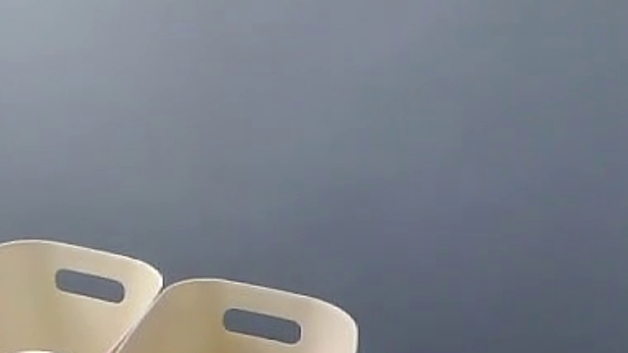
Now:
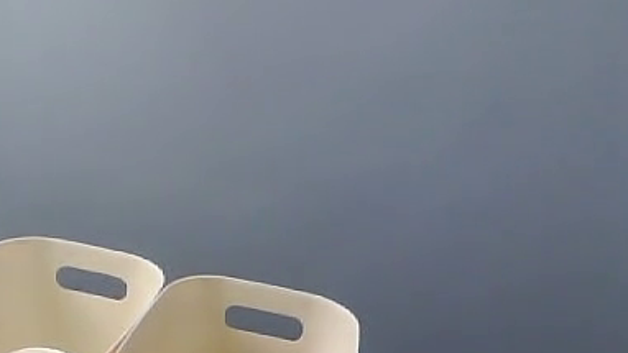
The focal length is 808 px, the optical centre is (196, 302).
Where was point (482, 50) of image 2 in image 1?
[480, 53]
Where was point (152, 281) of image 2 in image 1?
[150, 284]
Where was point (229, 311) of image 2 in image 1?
[227, 314]
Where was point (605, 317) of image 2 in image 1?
[603, 320]
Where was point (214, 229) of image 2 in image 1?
[212, 232]
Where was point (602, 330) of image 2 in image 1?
[600, 333]
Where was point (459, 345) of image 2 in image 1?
[457, 348]
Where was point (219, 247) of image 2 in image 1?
[217, 250]
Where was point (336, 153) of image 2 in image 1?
[334, 156]
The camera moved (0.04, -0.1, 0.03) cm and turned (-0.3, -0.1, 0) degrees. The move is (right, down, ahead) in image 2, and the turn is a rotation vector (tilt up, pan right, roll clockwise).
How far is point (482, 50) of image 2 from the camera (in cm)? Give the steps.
In image 1: (480, 53)
Lens distortion: small
With the camera's turn undone = (480, 53) rotated by (0.3, 0.1, 0) degrees = (482, 48)
Disparity in y = 48 − 50 = -2 px, too small to triangulate
Estimated depth ≈ 91.4 cm
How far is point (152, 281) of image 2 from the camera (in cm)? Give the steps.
In image 1: (150, 284)
Lens distortion: small
With the camera's turn undone = (150, 284) rotated by (0.3, 0.1, 0) degrees = (151, 280)
Disparity in x = 151 − 152 = -1 px, too small to triangulate
Estimated depth ≈ 77.2 cm
